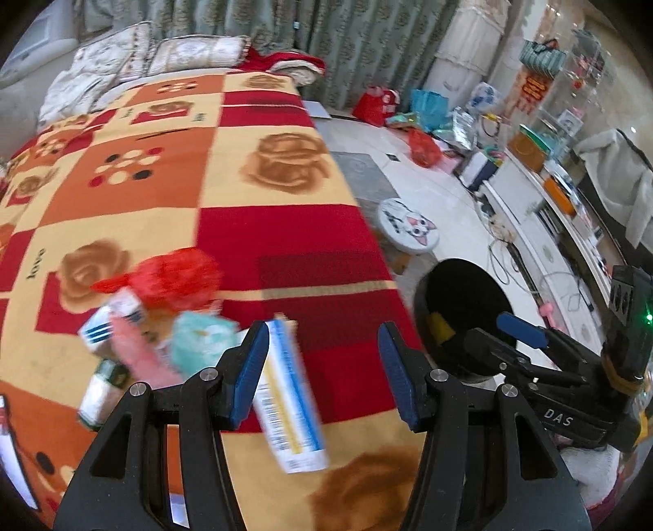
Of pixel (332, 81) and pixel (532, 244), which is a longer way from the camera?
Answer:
Pixel (332, 81) is the more distant one.
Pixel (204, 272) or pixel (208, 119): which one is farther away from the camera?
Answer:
That would be pixel (208, 119).
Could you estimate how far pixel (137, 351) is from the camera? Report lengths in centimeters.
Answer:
The depth is 12.0 cm.
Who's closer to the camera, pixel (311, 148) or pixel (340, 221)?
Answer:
Pixel (340, 221).
